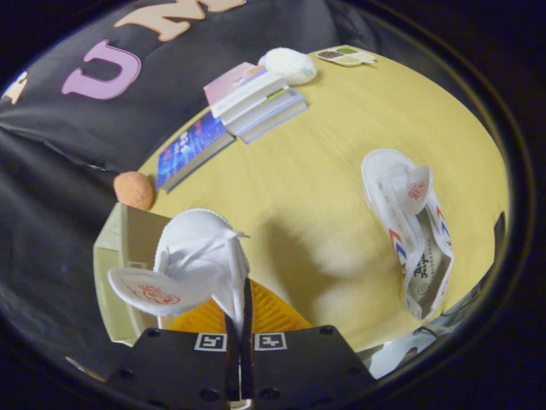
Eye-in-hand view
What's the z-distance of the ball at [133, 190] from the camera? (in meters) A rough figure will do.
Maybe 0.44 meters.
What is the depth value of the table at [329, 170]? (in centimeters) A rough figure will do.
About 29 centimeters from the camera.
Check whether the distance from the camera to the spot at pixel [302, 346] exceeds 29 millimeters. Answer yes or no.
yes
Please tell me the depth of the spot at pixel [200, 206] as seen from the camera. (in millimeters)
Around 383 millimeters.
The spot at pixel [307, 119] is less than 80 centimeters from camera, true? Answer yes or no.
yes
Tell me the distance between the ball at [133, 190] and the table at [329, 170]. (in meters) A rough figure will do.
Around 0.52 meters.
